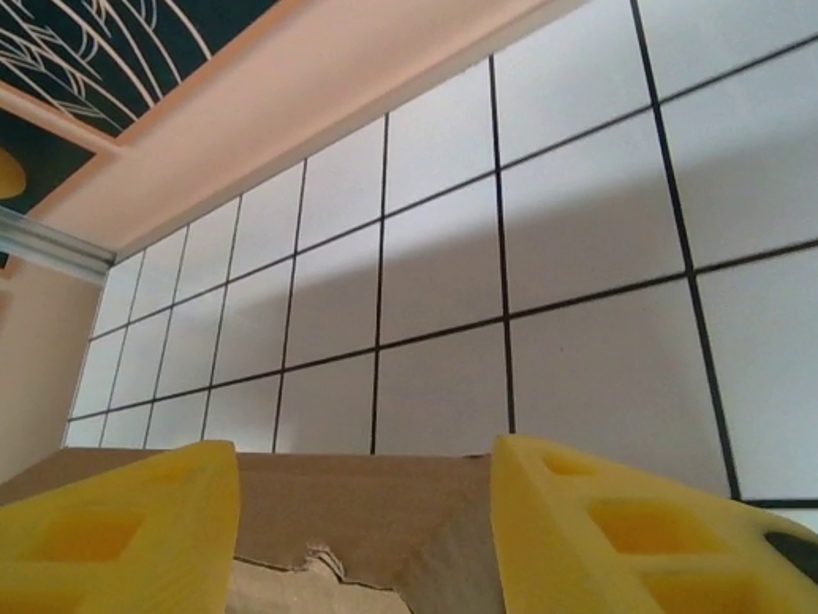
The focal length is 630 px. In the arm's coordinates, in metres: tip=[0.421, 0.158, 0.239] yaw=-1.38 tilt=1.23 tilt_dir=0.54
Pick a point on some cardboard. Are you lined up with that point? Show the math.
Cardboard: at (339, 530)
Going straight down, the gripper lands at: (802, 594)
Gap right in the picture ≈ -0.043 m
Gap up in the picture ≈ 0.003 m
Picture right, in the arm's axes = (cos(yaw), sin(yaw)) = (cos(-1.38), sin(-1.38)) = (0.190, -0.982)
Picture up, in the arm's axes = (-sin(yaw), cos(yaw)) = (0.982, 0.190)
Move = gap right × picture right + gap up × picture up = -0.043 × (0.190, -0.982) + 0.003 × (0.982, 0.190) = (-0.005, 0.043) m
Target = tip + move = (0.421, 0.158) + (-0.005, 0.043) = (0.416, 0.201) m
Distance to move = √((-0.005)² + 0.043²) = 0.043 m
Lined up (within 0.02 m)? 0.043 ≥ 0.02, so no
